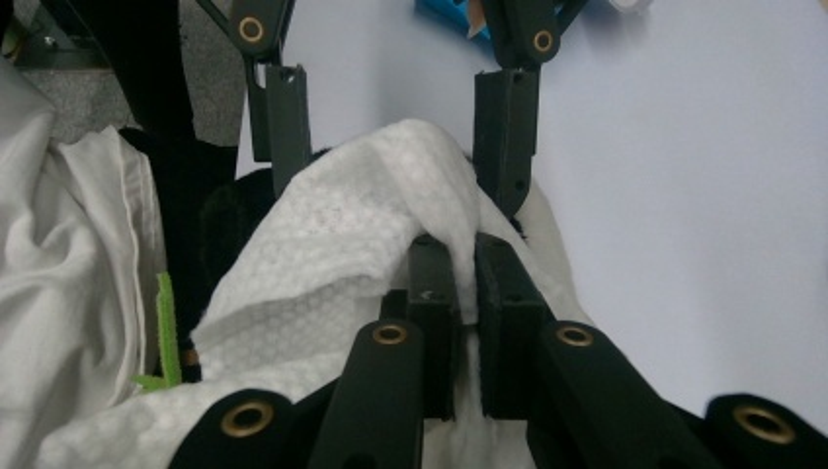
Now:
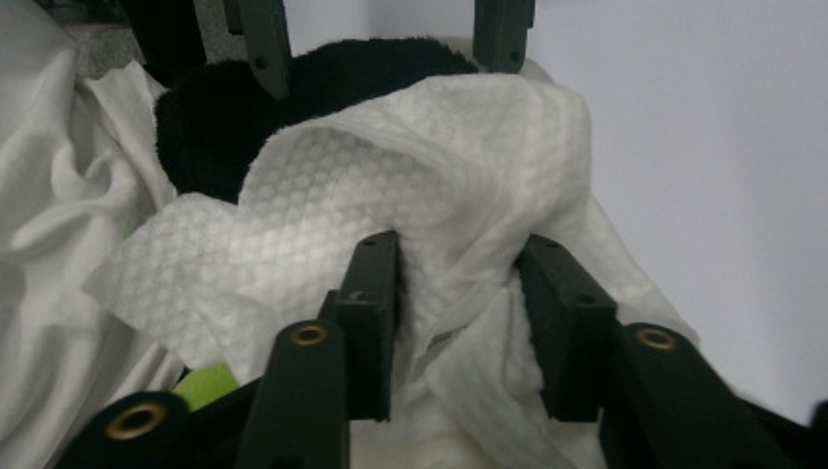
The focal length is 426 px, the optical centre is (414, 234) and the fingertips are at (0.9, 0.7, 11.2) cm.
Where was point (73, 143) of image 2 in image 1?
[33, 212]
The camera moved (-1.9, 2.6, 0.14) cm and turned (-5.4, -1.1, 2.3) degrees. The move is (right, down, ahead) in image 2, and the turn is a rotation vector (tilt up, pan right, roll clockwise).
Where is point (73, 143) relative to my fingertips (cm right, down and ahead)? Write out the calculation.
Same point in image 1: (33, 212)
Lens distortion: small
With the camera's turn undone = (33, 212) rotated by (5.4, 1.1, -2.3) degrees = (43, 187)
Parallax in y = 187 - 143 = 44 px
Pixels from centre = 187 - 234 = -47 px
Depth = (focal length * move down - pixels from centre * move ahead) / parallax = (426 * 2.6 - (-47) * 0.14) / 44 = (1107.6 - (-6.58)) / 44 = 1114.18 / 44 = 25.3 cm
Right of the camera: about -20.4 cm
Down from the camera: about -5.5 cm
Offset = (right, down, depth) - fingertips = (-20.4, -5.5, 25.3) - (0.9, 0.7, 11.2) = (-21.3, -6.2, 14.1) cm
Would closing now pinch that exact spot? no
